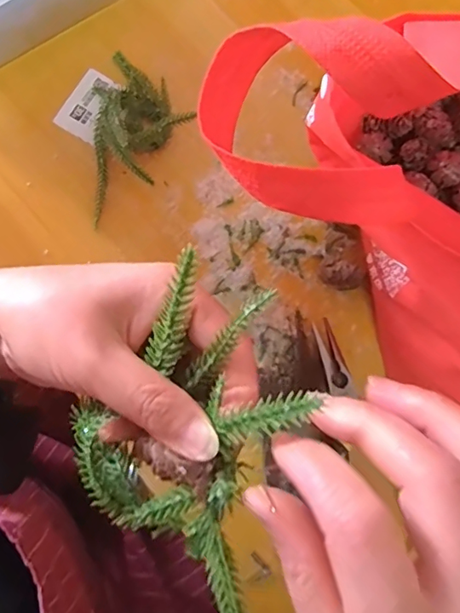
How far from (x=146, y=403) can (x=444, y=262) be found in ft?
0.671

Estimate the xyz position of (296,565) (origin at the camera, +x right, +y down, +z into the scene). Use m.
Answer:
(0.018, 0.078, 0.179)

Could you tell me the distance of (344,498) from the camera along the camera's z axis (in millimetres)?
153

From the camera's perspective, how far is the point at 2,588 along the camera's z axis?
22.6cm

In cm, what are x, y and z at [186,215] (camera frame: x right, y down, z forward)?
(-3.7, -7.5, 39.4)

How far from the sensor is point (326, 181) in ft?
0.646

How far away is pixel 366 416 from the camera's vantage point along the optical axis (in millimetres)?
176

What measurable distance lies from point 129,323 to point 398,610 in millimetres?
115

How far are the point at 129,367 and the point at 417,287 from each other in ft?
0.668

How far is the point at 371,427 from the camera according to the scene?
0.174m

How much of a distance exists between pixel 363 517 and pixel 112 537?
0.315 meters

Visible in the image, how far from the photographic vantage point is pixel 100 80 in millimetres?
386

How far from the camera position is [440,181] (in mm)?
350

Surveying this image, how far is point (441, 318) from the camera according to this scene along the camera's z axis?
33.1 centimetres

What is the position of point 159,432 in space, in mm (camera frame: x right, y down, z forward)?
(-27, 43, 187)

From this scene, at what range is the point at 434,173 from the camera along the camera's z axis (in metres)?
0.349
